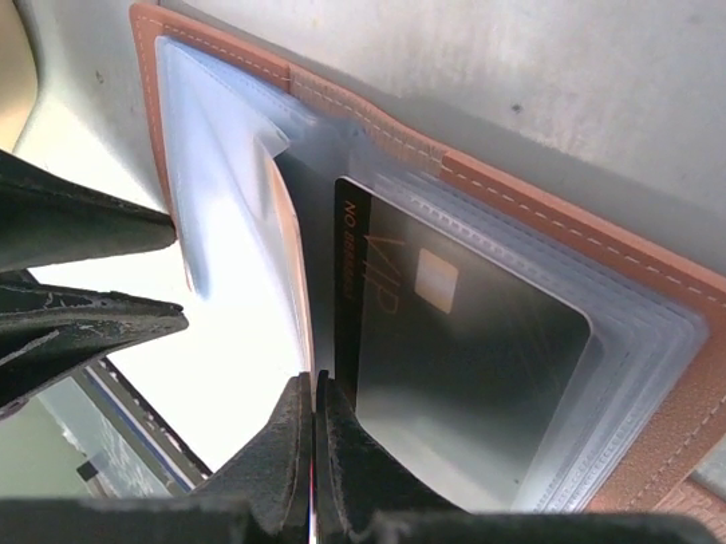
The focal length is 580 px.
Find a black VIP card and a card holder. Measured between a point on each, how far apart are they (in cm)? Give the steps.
Black VIP card: pixel (460, 345), depth ≈ 12.0 cm
Card holder: pixel (707, 341), depth ≈ 8.5 cm
Gap across the image ≈ 2.8 cm
Depth gap = 12.0 − 8.5 = 3.5 cm
Straight-line distance = √(gap across the image² + depth gap²) = √(2.8² + 3.5²) = 4.5 cm
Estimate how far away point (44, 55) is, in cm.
21.7
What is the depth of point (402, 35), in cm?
9.9
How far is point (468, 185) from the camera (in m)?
0.102
